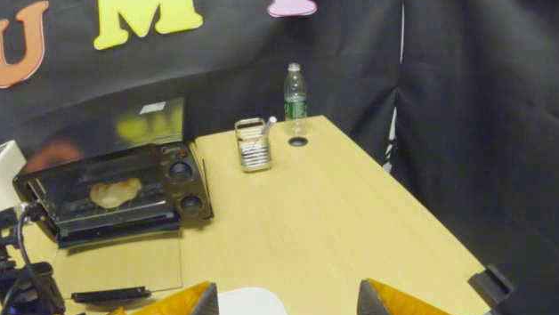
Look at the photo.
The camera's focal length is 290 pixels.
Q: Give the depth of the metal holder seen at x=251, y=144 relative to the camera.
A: approx. 0.660 m
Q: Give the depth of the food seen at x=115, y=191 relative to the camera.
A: approx. 0.454 m
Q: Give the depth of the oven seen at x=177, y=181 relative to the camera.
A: approx. 0.452 m
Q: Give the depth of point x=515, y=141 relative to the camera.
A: approx. 0.650 m
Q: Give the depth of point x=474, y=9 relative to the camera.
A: approx. 0.637 m
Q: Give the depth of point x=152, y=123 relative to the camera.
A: approx. 0.490 m
